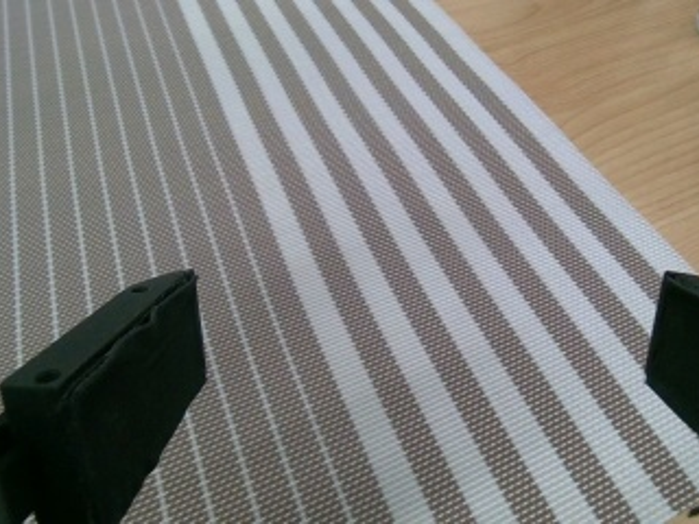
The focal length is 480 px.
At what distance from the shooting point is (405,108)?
245 millimetres

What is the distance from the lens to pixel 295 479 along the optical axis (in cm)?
15.1

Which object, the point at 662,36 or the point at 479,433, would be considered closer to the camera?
the point at 479,433

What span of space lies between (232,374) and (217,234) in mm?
64

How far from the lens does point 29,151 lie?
239mm

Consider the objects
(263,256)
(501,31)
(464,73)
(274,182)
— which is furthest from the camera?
(501,31)

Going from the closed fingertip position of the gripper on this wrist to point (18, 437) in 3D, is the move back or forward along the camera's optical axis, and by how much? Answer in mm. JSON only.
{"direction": "back", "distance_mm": 53}

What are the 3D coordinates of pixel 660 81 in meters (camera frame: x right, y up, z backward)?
(0.173, 0.100, -0.251)

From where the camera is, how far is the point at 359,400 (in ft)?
0.536

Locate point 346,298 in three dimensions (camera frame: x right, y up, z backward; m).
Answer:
(-0.001, -0.014, -0.186)

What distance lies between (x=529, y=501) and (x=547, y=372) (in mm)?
44

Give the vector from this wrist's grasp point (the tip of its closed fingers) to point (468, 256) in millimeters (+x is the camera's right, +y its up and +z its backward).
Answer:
(32, 10, -81)

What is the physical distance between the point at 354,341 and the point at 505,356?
0.055 meters

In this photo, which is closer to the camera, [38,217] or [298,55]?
[38,217]

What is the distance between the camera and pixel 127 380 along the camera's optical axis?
7.1cm

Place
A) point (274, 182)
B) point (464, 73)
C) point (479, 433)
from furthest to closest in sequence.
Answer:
point (464, 73) → point (274, 182) → point (479, 433)

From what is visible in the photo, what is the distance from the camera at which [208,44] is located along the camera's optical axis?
0.283 m

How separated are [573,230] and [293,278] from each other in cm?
12.0

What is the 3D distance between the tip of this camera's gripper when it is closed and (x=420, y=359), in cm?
6.5

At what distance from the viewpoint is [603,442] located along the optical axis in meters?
0.151

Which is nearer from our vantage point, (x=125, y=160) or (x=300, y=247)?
(x=300, y=247)

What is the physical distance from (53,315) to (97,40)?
0.186 metres

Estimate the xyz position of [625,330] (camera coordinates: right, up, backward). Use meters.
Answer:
(0.104, -0.026, -0.172)

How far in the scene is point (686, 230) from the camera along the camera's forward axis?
195 mm

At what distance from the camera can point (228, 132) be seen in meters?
0.241

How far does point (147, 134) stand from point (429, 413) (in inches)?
7.52

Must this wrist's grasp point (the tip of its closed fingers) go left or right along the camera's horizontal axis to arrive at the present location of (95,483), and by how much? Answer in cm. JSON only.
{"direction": "left", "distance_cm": 5.0}
